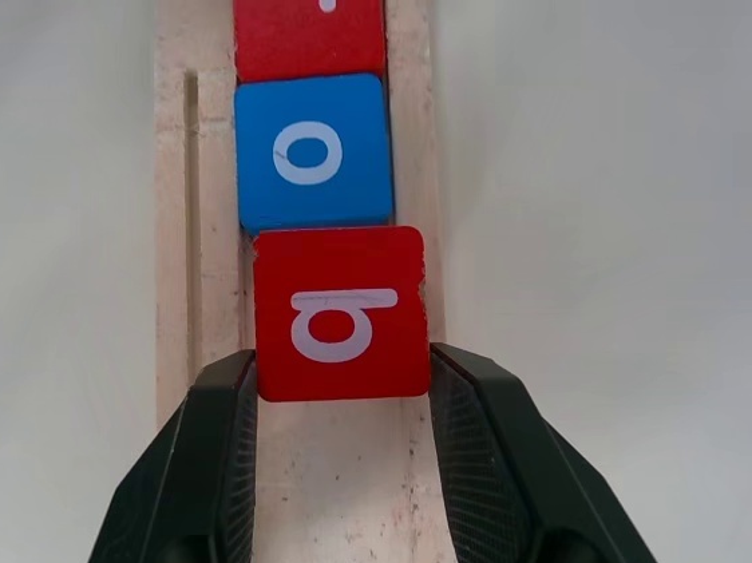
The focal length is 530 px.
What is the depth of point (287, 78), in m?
0.110
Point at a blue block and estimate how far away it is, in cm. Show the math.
Location: (313, 137)
Edges: (238, 159), (388, 147)
Apparent span = sqrt((388 - 238)^2 + (159 - 147)^2) = 150 px
True span: about 3.1 cm
Depth = focal length * true span / apparent span = 530 * 3.1 / 150 = 11.0 cm
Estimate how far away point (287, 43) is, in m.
0.111
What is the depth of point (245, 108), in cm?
10.7
